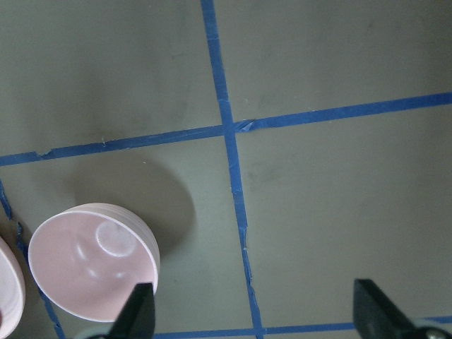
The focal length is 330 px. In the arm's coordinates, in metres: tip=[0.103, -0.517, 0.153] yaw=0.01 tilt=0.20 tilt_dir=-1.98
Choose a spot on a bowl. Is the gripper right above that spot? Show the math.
Bowl: pixel (94, 250)
Where the gripper would land: (254, 185)
Gap right in the picture ≈ -0.167 m
Gap up in the picture ≈ -0.072 m
Picture right, in the arm's axes = (cos(yaw), sin(yaw)) = (cos(0.01), sin(0.01)) = (1.000, 0.010)
Picture up, in the arm's axes = (-sin(yaw), cos(yaw)) = (-0.010, 1.000)
Move = gap right * picture right + gap up * picture up = -0.167 * (1.000, 0.010) + (-0.072) * (-0.010, 1.000) = (-0.166, -0.074) m
Goal = tip + move = (0.103, -0.517) + (-0.166, -0.074) = (-0.063, -0.591) m
Length of the move = sqrt((-0.166)^2 + (-0.074)^2) = 0.182 m
Lined up (within 0.02 m)? 0.182 >= 0.02, so no
